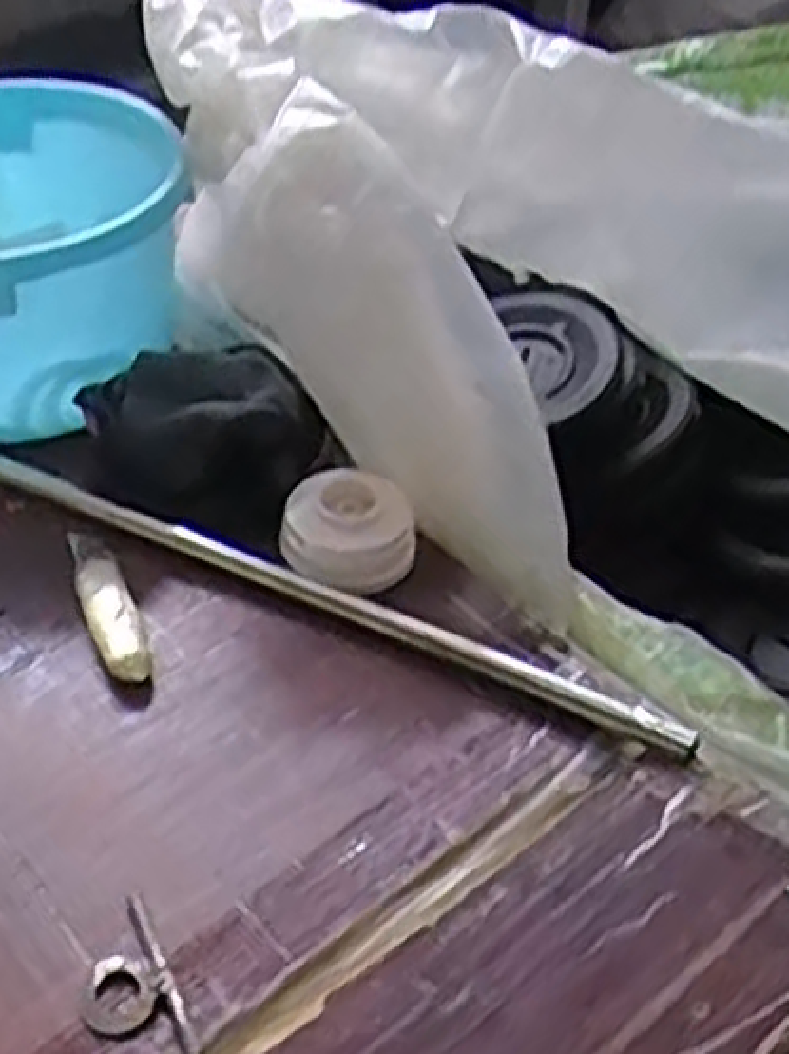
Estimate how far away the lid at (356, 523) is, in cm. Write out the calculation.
Endpoints: (278, 536), (417, 537)
True size: about 7.2 cm
Size in pixels = sqrt((417 - 278)^2 + (537 - 536)^2) = 139 px
Focal length: about 1300 px
Depth = focal length * true size / size in pixels = 1300 * 7.2 / 139 = 67.3 cm
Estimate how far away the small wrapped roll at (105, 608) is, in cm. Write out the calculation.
Endpoints: (74, 531), (140, 684)
True size: about 8.4 cm
Size in pixels = sqrt((140 - 74)^2 + (684 - 531)^2) = 167 px
Depth = focal length * true size / size in pixels = 1300 * 8.4 / 167 = 65.4 cm
